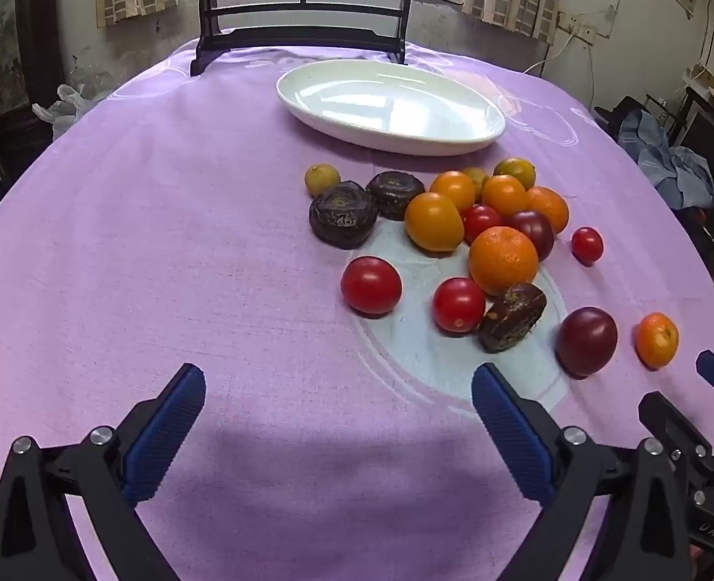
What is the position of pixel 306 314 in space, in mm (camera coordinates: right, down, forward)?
(-27, 13, 175)

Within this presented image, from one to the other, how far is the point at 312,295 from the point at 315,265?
0.02 m

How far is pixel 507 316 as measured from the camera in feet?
0.50

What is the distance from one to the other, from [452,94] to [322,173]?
275 mm

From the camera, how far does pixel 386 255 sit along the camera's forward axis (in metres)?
0.21

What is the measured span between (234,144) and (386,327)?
219 mm

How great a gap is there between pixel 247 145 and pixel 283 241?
0.13 m

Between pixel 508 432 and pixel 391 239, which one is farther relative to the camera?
pixel 391 239

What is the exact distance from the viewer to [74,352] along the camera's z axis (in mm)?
137

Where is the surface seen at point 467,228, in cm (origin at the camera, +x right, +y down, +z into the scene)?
(7.7, -4.3, 21.5)

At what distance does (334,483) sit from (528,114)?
52.7cm

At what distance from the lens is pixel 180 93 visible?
328mm

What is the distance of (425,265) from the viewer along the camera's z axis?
0.21 meters

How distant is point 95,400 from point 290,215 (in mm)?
173

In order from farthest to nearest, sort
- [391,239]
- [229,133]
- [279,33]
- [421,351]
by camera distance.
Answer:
[279,33]
[229,133]
[391,239]
[421,351]

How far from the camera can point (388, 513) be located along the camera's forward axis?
0.393 feet

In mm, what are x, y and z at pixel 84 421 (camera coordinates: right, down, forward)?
(-142, 72, 117)

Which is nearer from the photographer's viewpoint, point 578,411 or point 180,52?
point 578,411

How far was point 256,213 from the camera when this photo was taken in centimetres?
21.5

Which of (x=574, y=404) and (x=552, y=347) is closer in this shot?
(x=574, y=404)

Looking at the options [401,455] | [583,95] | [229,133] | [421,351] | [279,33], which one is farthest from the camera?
[583,95]

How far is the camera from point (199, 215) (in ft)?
0.68

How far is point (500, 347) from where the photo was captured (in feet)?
0.54
